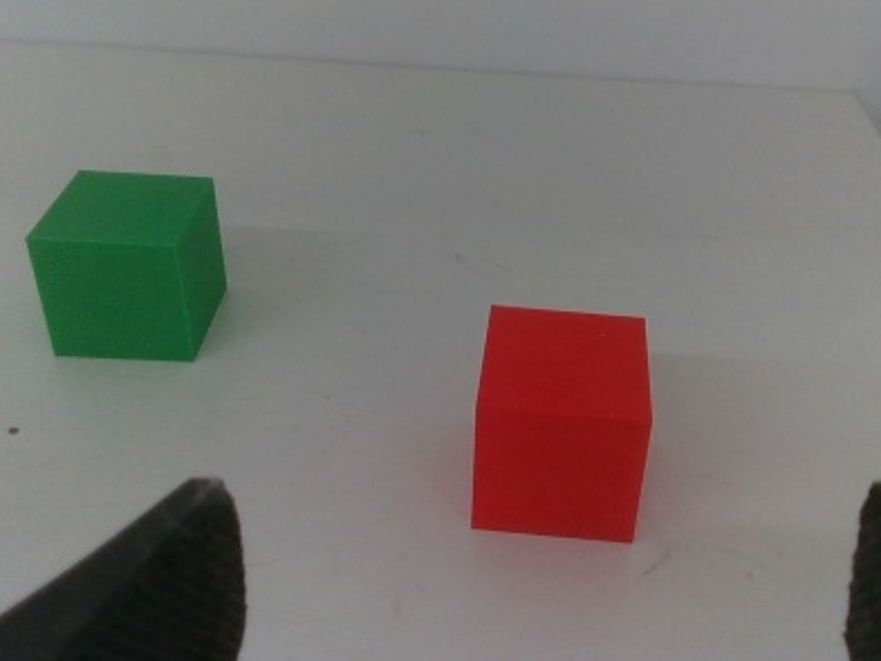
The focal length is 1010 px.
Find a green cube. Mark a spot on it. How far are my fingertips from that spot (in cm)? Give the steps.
Where the fingertips would meet: pixel (556, 545), depth ≈ 11.9 cm
Green cube: pixel (124, 240), depth ≈ 34.6 cm
Ahead = object depth − fingertip depth = 34.6 − 11.9 = 22.7 cm
Right of the fingertips ≈ -13.4 cm
Down from the fingertips ≈ -4.3 cm
Straight-line distance = √(ahead² + right² + down²) = √(22.7² + (-13.4)² + (-4.3)²) = 26.7 cm
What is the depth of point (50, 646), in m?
0.077
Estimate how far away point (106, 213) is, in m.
0.359
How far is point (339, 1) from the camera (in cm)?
61.2
